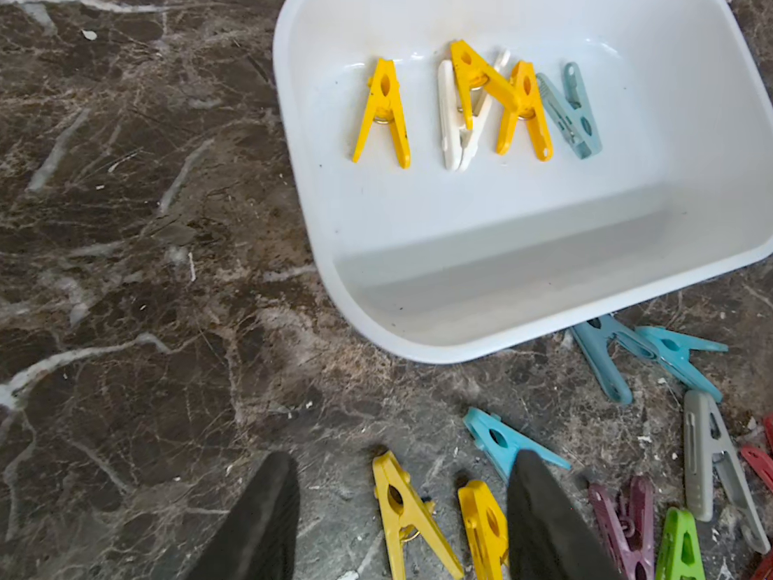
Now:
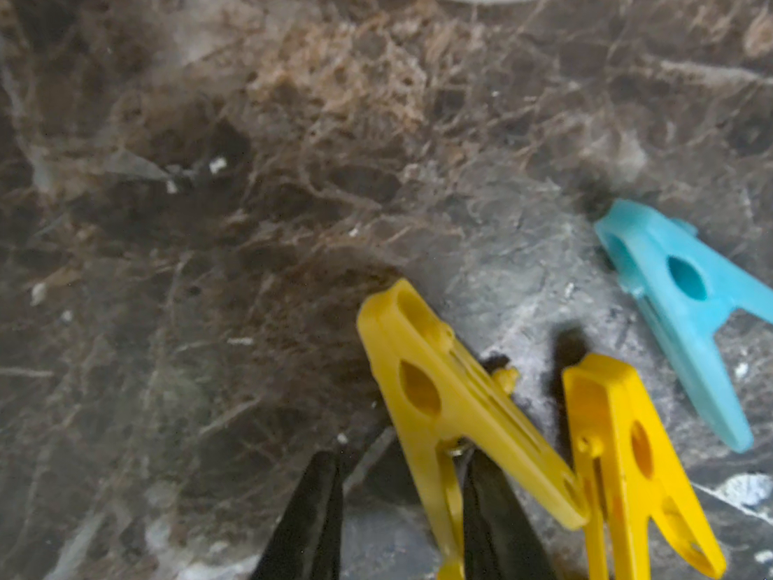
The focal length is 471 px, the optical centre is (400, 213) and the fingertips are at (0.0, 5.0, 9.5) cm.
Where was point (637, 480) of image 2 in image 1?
[493, 538]
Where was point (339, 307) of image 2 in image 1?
[357, 467]
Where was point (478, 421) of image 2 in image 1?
[418, 517]
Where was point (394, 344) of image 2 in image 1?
[387, 477]
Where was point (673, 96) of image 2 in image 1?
[486, 362]
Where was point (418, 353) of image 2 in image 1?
[396, 481]
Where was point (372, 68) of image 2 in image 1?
[369, 360]
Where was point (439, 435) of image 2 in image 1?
[401, 525]
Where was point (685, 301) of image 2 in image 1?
[499, 449]
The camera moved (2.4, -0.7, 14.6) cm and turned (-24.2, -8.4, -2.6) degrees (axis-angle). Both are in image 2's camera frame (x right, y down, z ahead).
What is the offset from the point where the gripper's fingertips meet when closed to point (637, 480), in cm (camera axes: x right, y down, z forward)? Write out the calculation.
Match in image 1: (493, 538)
Lens distortion: small, but non-square pixels can throw off triangulation
Depth ≈ 9.1 cm
Right of the camera ≈ 4.6 cm
Down from the camera ≈ 4.8 cm
From the fingertips = (right, down, depth) - fingertips = (4.6, 4.8, 9.1) - (0.0, 5.0, 9.5) = (4.6, -0.2, -0.4) cm
Would closing now pinch that exact spot? maybe
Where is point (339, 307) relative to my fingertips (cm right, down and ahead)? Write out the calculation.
Match in image 1: (357, 467)
Lens distortion: small
Without the rotation = (357, 467) rotated by (24.2, 8.4, 2.6) degrees = (422, 246)
Shift in x = 422 - 339 = 83 px
Pixels from centre = 422 - 400 = 22 px
Depth = (focal length * move right - pixels from centre * move ahead) / shift = (471 * 2.4 - 22 * 14.6) / 83 = (1130.4 - 321.2) / 83 = 809.2 / 83 = 9.7 cm
Right of the camera = (x - centre x) * depth / focal length = (339 - 400) * 9.7 / 471 = -1.3 cm
Down from the camera = (y - centre y) * depth / focal length = (307 - 213) * 9.7 / 471 = 1.9 cm
From the fingertips = (right, down, depth) - fingertips = (-1.3, 1.9, 9.7) - (0.0, 5.0, 9.5) = (-1.3, -3.1, 0.2) cm
Would closing now pinch that exact spot? no
